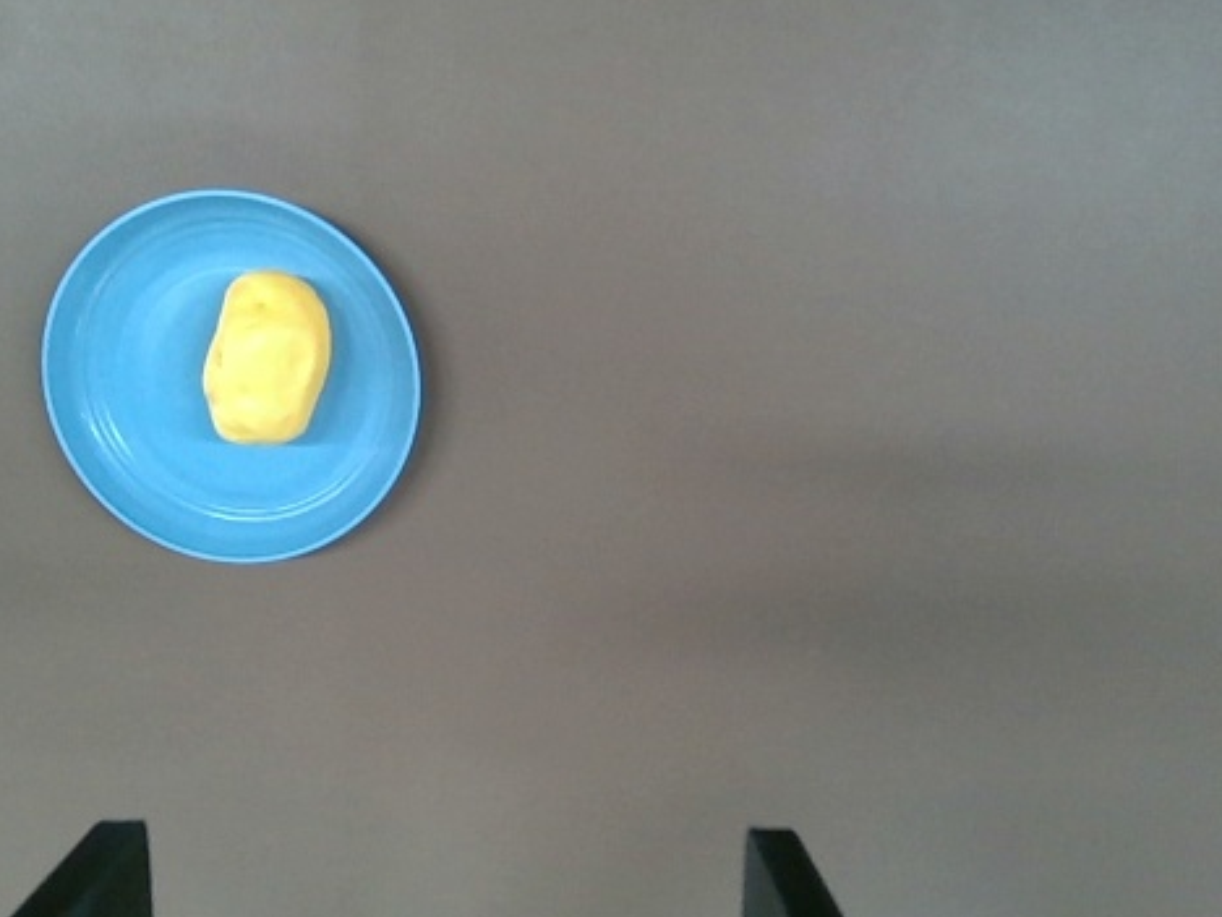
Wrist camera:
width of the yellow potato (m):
0.06
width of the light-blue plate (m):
0.20
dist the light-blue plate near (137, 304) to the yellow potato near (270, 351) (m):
0.10
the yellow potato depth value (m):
0.50
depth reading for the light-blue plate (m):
0.54
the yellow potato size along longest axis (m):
0.09
